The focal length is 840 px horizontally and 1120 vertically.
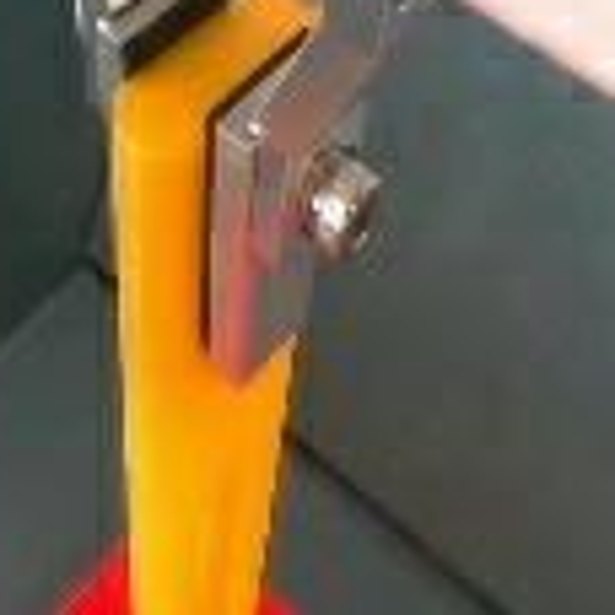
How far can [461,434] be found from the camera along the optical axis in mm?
360

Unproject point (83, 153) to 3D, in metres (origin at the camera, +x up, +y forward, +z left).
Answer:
(0.056, 0.407, 0.109)

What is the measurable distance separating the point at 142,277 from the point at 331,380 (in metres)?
0.254

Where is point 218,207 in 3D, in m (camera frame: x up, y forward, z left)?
(0.010, 0.121, 0.013)

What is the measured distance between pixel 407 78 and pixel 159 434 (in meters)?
0.248

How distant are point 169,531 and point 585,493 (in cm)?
22.3

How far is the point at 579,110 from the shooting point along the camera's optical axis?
352mm

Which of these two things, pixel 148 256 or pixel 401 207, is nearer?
pixel 148 256

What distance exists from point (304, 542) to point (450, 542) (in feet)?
0.197

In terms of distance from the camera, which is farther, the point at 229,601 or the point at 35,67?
the point at 35,67

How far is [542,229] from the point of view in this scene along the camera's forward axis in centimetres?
35.4

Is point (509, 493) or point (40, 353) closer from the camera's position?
point (509, 493)

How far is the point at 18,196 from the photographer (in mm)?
377

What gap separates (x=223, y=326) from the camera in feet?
0.437

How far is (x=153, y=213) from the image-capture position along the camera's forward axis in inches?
4.75

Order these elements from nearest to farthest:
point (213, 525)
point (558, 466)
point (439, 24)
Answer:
point (213, 525)
point (558, 466)
point (439, 24)

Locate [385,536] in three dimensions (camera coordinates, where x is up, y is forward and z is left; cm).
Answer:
(-7.4, 36.7, -3.3)

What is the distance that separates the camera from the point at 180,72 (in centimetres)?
12.0

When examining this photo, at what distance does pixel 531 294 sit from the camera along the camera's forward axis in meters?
0.354

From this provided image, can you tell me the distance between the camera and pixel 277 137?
110 mm

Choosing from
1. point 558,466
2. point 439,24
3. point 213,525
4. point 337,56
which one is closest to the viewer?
point 337,56

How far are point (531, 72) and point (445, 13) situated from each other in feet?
0.131

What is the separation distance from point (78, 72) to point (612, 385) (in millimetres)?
250
